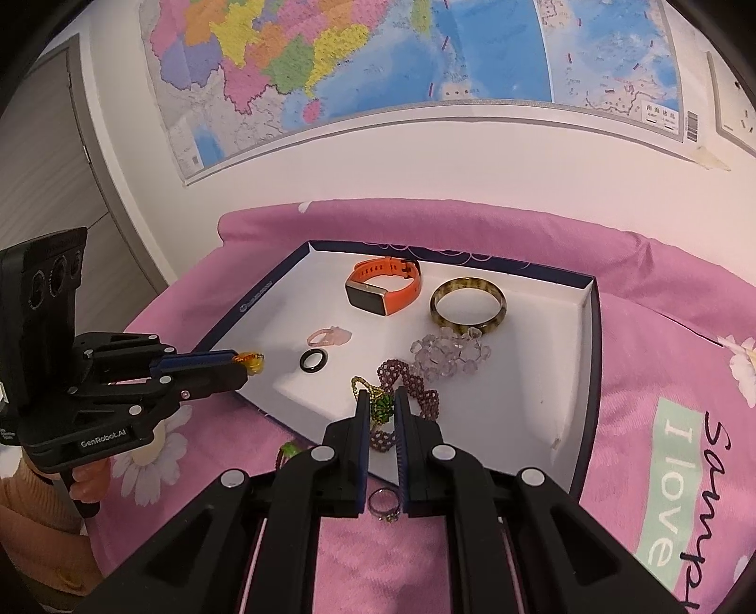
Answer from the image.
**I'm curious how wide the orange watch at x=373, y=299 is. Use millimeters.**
65mm

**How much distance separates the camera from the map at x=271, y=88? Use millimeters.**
Roughly 278mm.

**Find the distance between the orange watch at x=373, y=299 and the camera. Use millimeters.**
It's roughly 236mm from the lens.

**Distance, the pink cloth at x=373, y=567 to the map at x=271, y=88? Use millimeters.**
Best guess: 506mm.

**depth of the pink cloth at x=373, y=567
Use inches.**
Somewhere near 4.5in.

